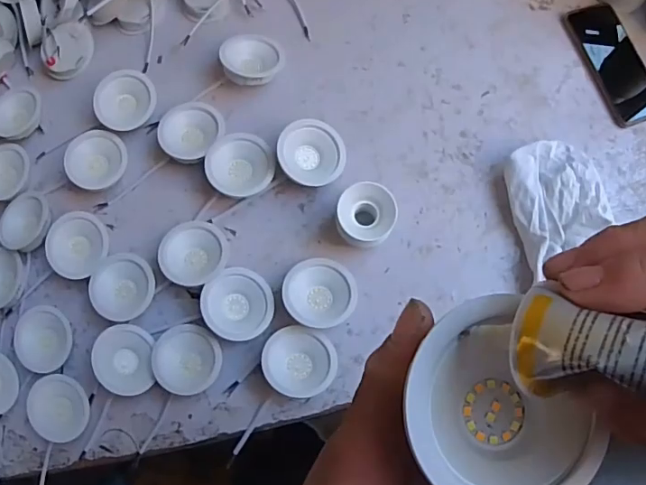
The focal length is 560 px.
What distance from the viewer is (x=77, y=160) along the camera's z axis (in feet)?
1.89

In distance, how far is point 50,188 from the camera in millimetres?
609

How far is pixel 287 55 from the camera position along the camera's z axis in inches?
24.22

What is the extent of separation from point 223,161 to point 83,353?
266mm

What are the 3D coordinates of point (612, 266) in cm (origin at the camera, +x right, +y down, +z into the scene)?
(7.3, 0.7, 12.7)

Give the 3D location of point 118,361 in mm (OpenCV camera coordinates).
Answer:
(-220, 125, 552)

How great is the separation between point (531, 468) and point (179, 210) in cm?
50.0

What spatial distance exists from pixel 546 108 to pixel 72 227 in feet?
1.84

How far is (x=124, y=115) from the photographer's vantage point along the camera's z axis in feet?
1.94

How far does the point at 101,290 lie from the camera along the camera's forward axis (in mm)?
547

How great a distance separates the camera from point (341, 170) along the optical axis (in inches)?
22.74

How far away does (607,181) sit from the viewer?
0.58m

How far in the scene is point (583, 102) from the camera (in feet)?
1.94

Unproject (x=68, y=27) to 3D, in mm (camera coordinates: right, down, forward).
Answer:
(-317, -251, 584)

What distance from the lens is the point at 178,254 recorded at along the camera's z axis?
561mm
